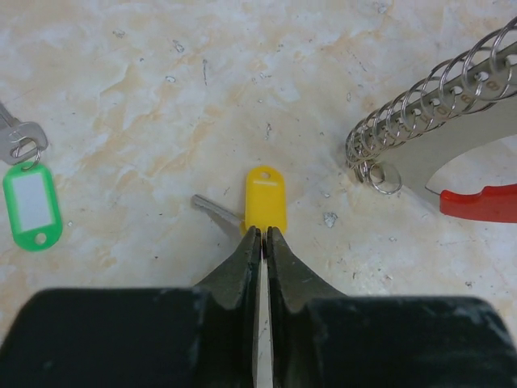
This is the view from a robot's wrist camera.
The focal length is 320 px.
### Which horizontal direction, as seen in the wrist camera image, should the green-tagged key seen at (29,191) be moved so it's aligned with the gripper?
right

### Which way, left or right, should the green-tagged key seen at (29,191) be dragged across the image to reach the yellow-tagged key seen at (266,209)?
right

### Advancing 1.6 in: do the gripper fingertips stop short of the green-tagged key seen at (29,191)?
nope

